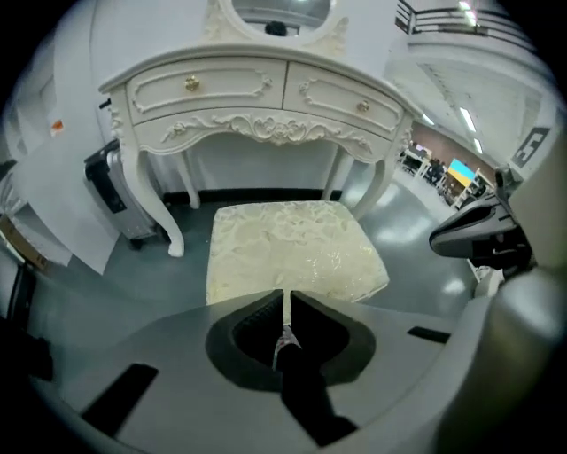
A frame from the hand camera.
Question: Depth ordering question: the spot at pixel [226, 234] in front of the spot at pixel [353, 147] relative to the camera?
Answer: Yep

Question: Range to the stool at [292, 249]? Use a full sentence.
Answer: Relative to the camera, the stool at [292, 249] sits at a depth of 23.6 cm.

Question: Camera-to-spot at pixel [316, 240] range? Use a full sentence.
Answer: Relative to the camera, the spot at pixel [316, 240] sits at a depth of 25.4 cm.

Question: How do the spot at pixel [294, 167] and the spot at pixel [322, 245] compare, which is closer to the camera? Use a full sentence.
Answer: Of the spot at pixel [294, 167] and the spot at pixel [322, 245], the camera is closer to the spot at pixel [322, 245].

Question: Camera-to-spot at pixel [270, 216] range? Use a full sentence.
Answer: The range from the camera to the spot at pixel [270, 216] is 27.8 cm.

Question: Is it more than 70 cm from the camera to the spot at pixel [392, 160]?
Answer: Nope

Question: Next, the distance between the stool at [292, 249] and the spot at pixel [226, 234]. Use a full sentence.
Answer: From the stool at [292, 249] to the spot at pixel [226, 234] it is 12.7 cm.

